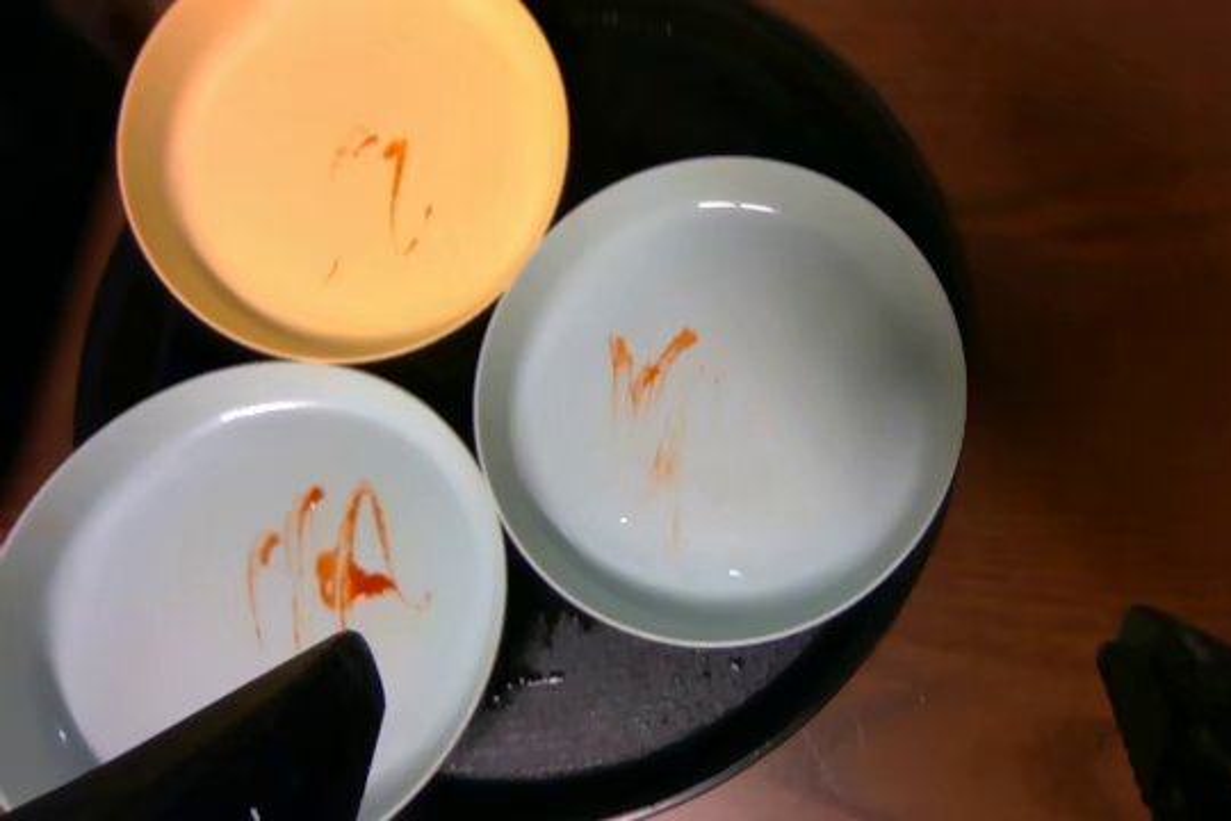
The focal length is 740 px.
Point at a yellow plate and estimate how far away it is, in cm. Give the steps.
Pixel: (343, 140)
Edge pixels: (121, 181), (561, 181)
Apparent span = 561 - 121 = 440 px
Actual span ≈ 17.7 cm
Distance = focal length × actual span / apparent span = 740 × 17.7 / 440 = 29.8 cm
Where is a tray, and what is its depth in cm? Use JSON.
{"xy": [621, 721], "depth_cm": 27.9}
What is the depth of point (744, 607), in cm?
27.7
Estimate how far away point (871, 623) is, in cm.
27.6
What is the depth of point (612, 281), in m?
0.30
